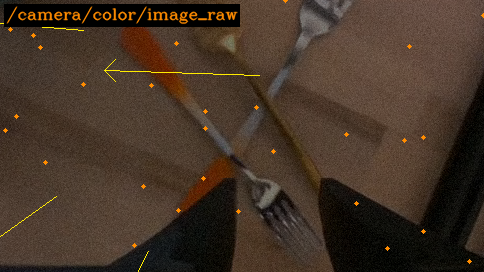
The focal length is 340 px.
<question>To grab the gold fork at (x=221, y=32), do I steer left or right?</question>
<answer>left</answer>
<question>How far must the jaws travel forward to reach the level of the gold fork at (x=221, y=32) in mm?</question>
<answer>122</answer>
